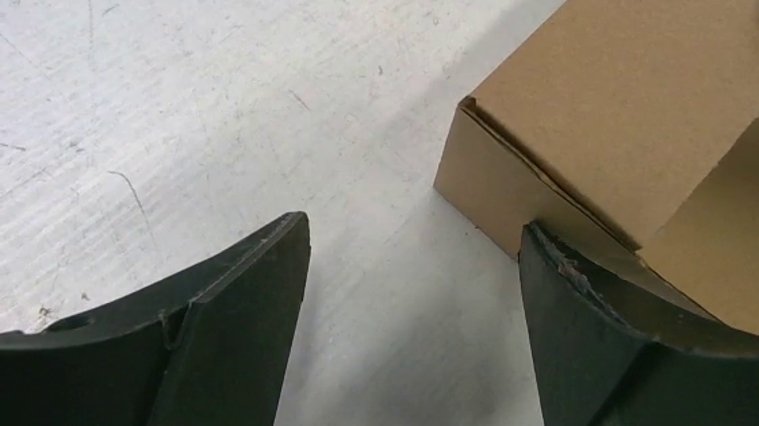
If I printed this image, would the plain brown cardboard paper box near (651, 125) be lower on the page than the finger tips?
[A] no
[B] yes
A
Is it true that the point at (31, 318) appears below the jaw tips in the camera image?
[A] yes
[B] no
A
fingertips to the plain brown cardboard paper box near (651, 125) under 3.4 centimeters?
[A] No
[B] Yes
A
